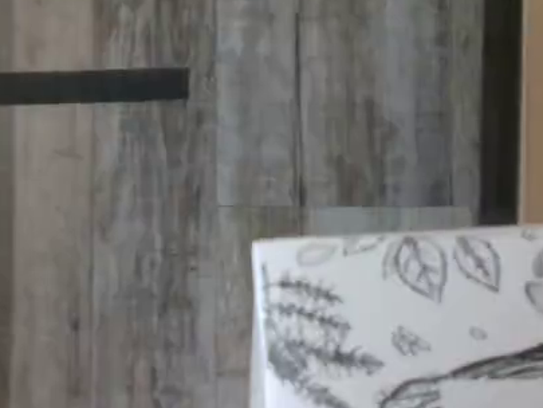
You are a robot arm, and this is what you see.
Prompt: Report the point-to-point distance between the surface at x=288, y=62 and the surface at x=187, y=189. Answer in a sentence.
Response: I'd say 94 mm.

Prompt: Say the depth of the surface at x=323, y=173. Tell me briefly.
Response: Maybe 468 mm.

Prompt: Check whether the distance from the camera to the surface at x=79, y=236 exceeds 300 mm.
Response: yes

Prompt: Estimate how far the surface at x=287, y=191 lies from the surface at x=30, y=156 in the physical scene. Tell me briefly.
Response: approx 151 mm

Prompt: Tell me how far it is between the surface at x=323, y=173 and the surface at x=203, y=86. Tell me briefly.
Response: Straight line: 86 mm.

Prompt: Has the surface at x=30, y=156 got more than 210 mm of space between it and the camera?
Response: yes

